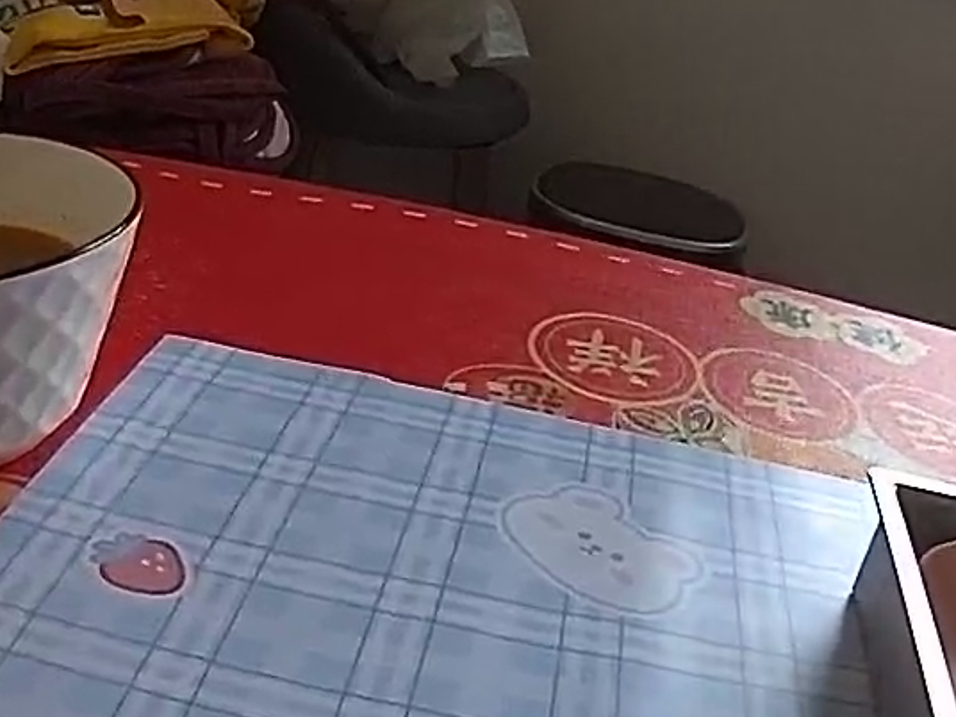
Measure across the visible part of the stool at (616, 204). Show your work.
Actual span ≈ 22.5 cm
Edges: (536, 185), (746, 236)
Apparent span = √((746 - 536)² + (236 - 185)²) = 216 px
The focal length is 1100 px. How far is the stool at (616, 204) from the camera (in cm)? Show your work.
Distance from the camera = focal length · actual span / apparent span = 1100 · 22.5 / 216 = 114.6 cm
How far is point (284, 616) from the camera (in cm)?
27.8
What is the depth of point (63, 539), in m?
0.28
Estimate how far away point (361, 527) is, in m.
0.32
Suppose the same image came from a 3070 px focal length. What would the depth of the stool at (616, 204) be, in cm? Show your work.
Distance from the camera = focal length · actual span / apparent span = 3070 · 22.5 / 216 = 319.8 cm
